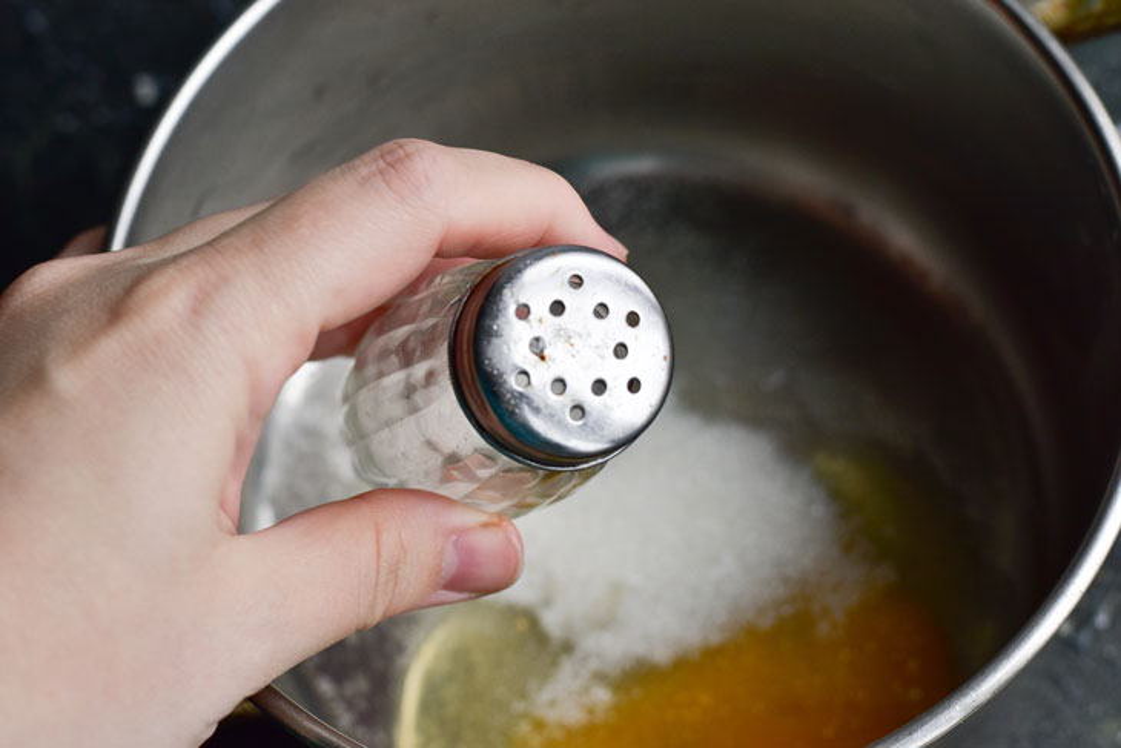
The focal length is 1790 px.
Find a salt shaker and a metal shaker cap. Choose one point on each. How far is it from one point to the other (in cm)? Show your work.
Salt shaker: at (507, 378), depth ~ 31.9 cm
Metal shaker cap: at (561, 357), depth ~ 32.2 cm
Offset in the image plane ~ 1.0 cm
Depth offset = 32.2 - 31.9 = 0.3 cm
Total distance = sqrt(offset in the image plane**2 + depth offset**2) = sqrt(1.0**2 + 0.3**2) = 1.0 cm
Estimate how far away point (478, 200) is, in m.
0.36
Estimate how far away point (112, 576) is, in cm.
30.1
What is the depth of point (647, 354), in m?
0.33
